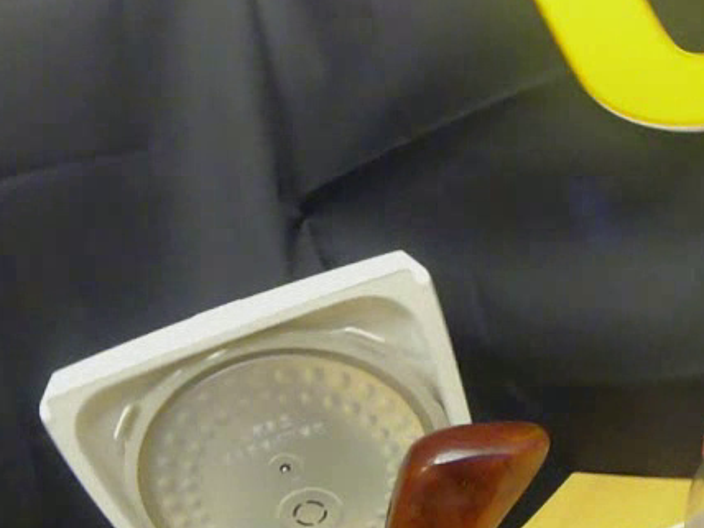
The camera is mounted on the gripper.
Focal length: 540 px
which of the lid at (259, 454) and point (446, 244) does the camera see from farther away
point (446, 244)
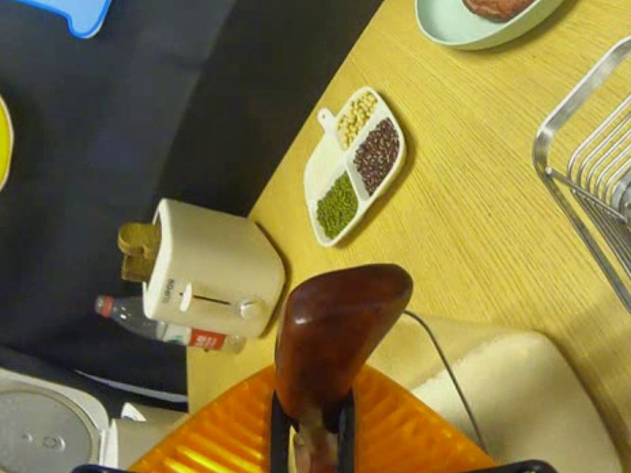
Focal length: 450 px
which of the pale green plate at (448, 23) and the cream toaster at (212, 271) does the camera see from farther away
the cream toaster
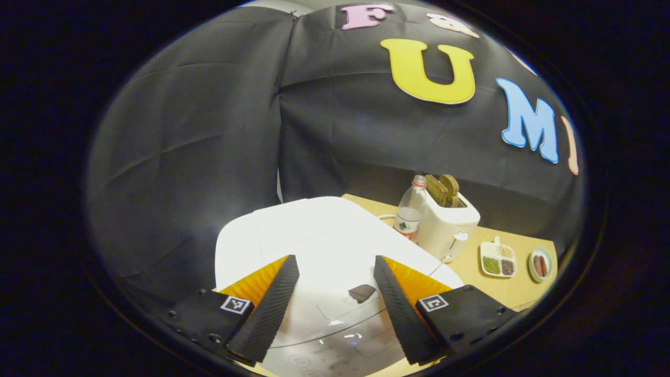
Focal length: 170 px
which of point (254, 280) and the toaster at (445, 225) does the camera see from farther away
the toaster at (445, 225)
